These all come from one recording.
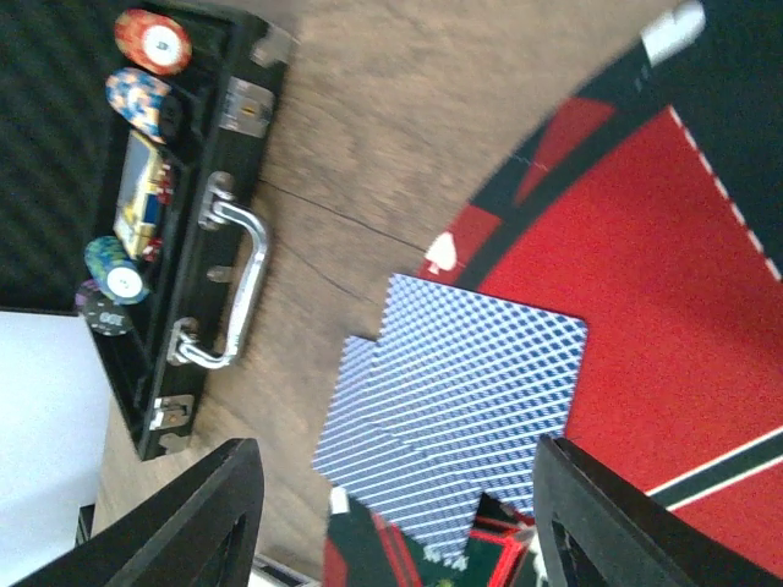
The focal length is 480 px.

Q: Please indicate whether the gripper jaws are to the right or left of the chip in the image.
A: right
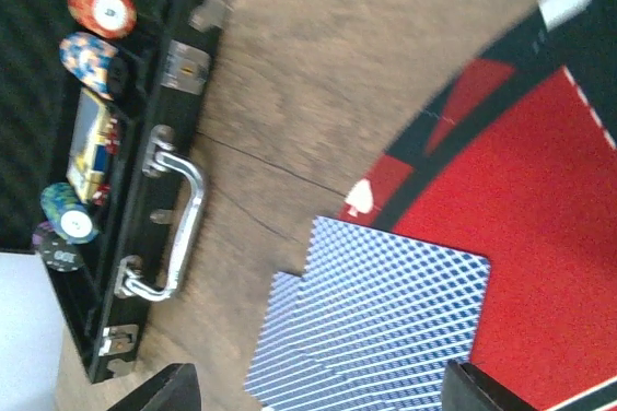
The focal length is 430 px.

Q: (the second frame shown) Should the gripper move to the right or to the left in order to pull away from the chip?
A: right
